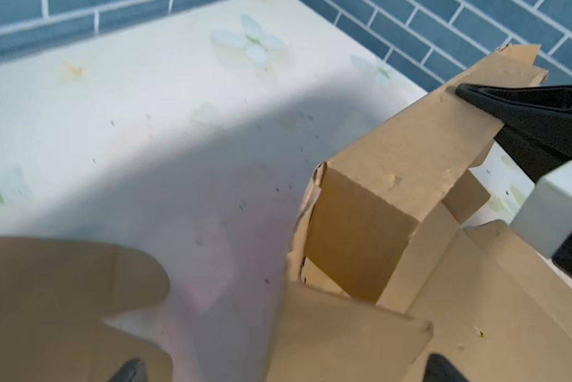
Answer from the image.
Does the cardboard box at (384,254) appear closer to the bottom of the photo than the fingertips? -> no
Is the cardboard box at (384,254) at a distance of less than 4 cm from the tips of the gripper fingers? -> no
